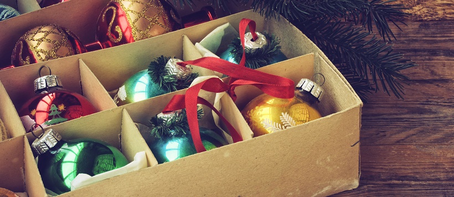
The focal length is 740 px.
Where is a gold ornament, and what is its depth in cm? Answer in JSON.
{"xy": [283, 109], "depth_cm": 53.8}
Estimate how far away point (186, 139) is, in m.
0.530
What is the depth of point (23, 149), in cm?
52.8
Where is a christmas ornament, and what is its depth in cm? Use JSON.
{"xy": [72, 159], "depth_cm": 51.4}
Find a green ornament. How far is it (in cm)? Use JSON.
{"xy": [154, 81], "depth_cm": 56.8}
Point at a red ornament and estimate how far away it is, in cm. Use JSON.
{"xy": [53, 104], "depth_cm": 55.2}
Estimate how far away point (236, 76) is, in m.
0.550
